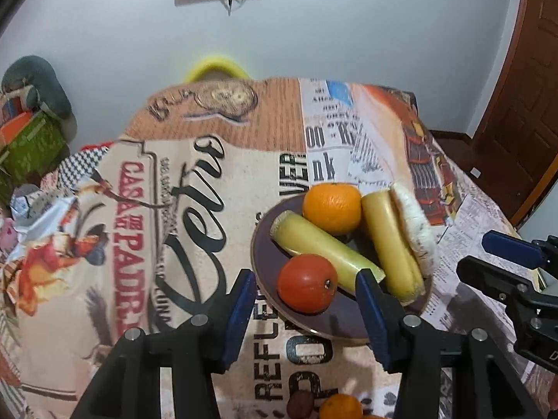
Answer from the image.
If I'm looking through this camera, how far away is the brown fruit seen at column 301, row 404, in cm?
14.0 cm.
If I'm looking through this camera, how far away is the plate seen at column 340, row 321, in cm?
18.8 cm.
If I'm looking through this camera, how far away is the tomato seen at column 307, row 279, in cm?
17.1 cm.
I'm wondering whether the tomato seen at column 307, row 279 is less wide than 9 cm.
Yes.
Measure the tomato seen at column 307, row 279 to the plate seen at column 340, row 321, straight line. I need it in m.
0.055 m.
